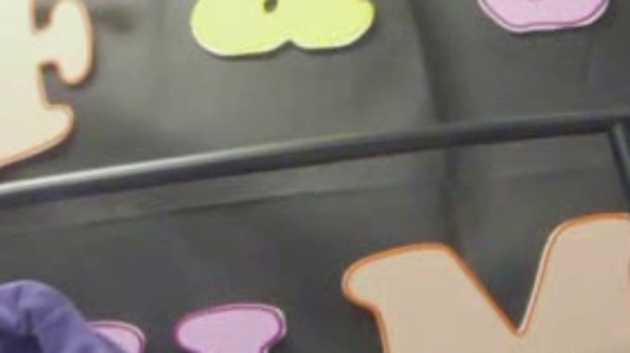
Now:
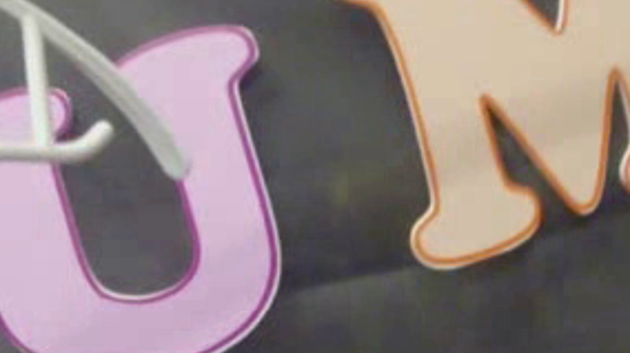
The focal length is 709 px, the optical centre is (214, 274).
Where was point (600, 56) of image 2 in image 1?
[552, 352]
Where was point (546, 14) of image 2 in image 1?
[513, 319]
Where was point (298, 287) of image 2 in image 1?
out of view
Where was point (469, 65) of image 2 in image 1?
out of view
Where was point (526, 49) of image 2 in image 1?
[490, 347]
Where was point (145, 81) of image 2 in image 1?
[195, 340]
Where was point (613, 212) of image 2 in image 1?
out of view
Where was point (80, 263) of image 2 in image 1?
out of view
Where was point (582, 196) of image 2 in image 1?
out of view
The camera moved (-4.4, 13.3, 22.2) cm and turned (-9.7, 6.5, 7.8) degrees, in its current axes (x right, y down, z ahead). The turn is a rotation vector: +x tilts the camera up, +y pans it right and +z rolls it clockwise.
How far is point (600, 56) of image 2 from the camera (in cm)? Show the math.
Same point in image 1: (552, 352)
Lens distortion: too large to triangulate
Depth: about 51.1 cm
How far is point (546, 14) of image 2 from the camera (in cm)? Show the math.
Same point in image 1: (513, 319)
Lens distortion: too large to triangulate
Depth: about 51.5 cm
